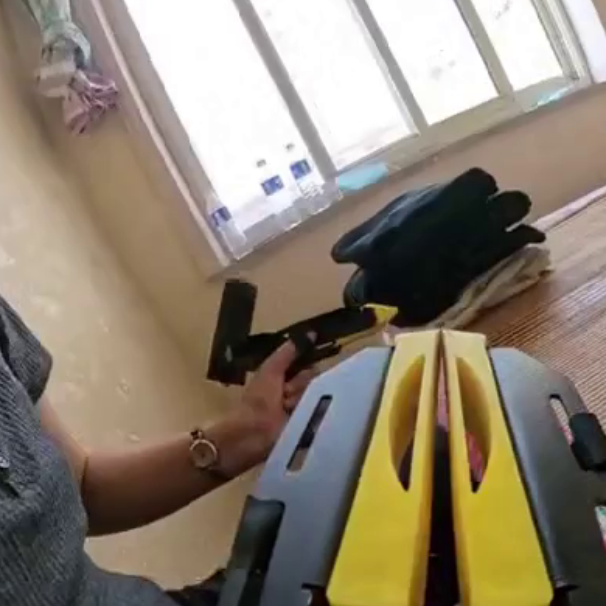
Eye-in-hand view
Comparing how far pixel <339, 476> and pixel <529, 34> are from the camera, the nearer is pixel <339, 476>.
Pixel <511, 44> and pixel <339, 476> are 2.06 m apart.
The image puts pixel <511, 44> at a depth of 1.57 m.
The camera depth at pixel <78, 149> is 1.60 m.
The camera depth at pixel <518, 10> is 1.54 m.
The depth of pixel <328, 280> is 1.66 m.
Along the camera's viewing axis, pixel <334, 148> is 1.67 m out.
